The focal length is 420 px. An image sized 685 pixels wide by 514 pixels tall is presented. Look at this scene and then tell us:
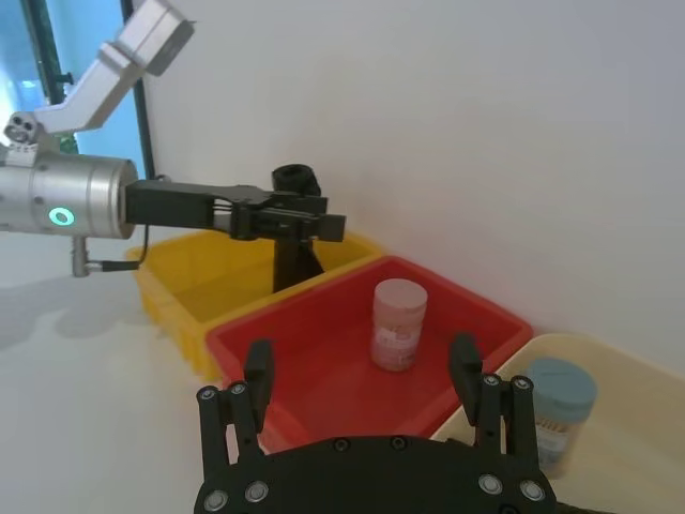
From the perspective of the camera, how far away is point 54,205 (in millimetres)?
283

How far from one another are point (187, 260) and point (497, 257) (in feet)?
1.135

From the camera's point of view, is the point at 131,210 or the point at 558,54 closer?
the point at 131,210

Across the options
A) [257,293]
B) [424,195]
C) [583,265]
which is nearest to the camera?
[583,265]

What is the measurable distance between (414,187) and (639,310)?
0.234 metres

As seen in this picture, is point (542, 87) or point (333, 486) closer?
point (333, 486)

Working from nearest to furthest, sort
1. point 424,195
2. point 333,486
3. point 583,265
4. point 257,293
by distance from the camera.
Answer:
point 333,486, point 583,265, point 424,195, point 257,293

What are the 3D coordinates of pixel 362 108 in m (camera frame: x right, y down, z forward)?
(0.021, -0.168, 0.476)

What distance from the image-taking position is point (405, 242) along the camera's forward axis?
1.602 ft

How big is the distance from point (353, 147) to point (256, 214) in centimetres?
23.7

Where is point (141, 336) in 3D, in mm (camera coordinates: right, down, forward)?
(-210, 83, 435)

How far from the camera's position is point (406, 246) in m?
0.488

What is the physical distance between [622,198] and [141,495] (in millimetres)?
421

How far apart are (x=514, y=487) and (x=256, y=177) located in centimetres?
61.7

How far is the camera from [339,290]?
0.434m

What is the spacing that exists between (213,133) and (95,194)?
0.464 metres

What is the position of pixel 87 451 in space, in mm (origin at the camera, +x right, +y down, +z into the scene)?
(-201, 152, 326)

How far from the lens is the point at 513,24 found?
0.340 m

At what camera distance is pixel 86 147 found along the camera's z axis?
4.456ft

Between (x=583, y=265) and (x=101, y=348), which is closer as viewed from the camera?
(x=583, y=265)

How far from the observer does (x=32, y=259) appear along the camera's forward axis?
0.543 meters

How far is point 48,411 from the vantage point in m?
0.354

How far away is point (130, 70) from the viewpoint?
0.280 m
